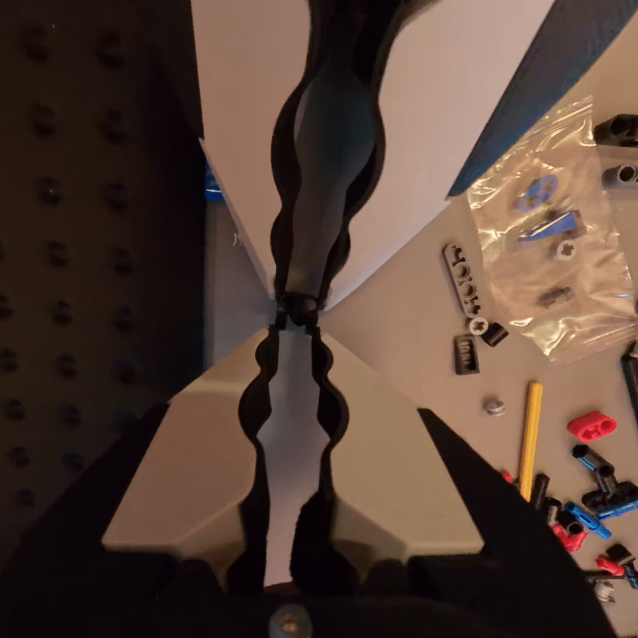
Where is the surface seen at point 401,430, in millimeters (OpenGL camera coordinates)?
(19, -26, -86)

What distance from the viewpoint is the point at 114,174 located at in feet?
0.44

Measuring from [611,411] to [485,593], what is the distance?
15.3cm

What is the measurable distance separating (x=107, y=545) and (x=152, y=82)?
0.451 feet

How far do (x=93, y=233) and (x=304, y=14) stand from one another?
100 millimetres

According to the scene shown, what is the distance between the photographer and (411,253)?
0.16 meters

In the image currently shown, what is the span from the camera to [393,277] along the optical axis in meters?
0.16

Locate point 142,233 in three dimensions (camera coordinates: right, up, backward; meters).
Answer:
(-0.064, 0.030, -0.137)

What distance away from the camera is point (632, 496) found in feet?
0.56

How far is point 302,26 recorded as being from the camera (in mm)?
82

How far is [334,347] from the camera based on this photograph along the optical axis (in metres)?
0.12

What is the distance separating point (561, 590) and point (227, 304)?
0.453 ft

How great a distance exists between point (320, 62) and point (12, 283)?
0.432 feet

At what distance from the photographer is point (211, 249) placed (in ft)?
0.52

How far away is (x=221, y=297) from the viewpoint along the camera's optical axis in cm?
16.0

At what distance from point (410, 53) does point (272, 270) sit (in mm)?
67

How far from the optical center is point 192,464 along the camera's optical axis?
0.238ft

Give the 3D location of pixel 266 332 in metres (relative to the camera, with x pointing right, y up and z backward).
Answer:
(-0.018, -0.005, -0.124)
